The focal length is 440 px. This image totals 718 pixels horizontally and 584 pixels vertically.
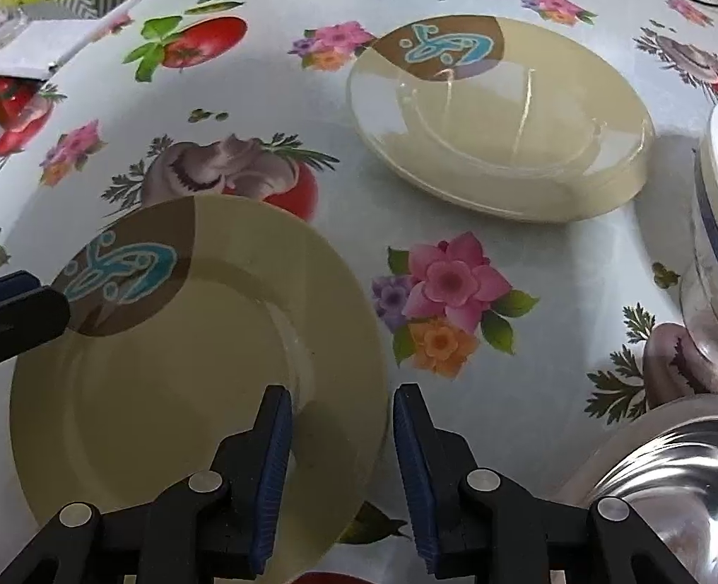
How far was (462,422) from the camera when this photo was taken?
137mm

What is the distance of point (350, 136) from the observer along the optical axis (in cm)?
19.7

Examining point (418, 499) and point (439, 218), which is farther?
point (439, 218)

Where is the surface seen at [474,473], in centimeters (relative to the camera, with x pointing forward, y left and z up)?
(8.0, -2.4, -3.7)

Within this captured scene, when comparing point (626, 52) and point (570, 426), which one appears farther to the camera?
point (626, 52)

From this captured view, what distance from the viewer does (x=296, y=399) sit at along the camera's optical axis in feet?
0.422

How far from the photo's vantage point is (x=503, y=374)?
0.468ft

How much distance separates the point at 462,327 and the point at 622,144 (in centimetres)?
11.6

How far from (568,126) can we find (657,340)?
10.8 cm

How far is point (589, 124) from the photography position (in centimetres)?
17.9

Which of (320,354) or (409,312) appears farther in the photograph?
(409,312)

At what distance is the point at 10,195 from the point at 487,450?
31.4 cm

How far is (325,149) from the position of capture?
0.642ft

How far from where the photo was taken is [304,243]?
143 mm

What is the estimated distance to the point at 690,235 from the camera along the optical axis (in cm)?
15.8

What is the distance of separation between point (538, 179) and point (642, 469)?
117 mm

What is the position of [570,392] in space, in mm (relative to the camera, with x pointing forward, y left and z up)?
(137, -74, -35)

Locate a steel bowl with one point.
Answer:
(714, 512)
